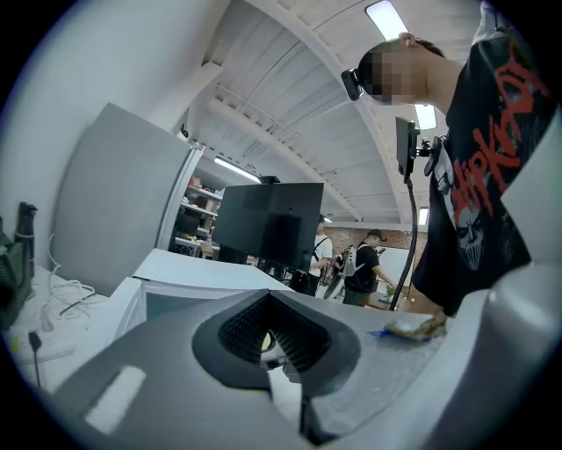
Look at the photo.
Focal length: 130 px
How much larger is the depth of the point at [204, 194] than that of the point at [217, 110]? 1.4m
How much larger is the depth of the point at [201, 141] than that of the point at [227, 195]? 1.0m
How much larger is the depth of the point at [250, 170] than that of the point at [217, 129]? 1.4m
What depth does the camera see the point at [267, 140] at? 2.0m
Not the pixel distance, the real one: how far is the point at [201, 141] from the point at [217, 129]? 0.8m
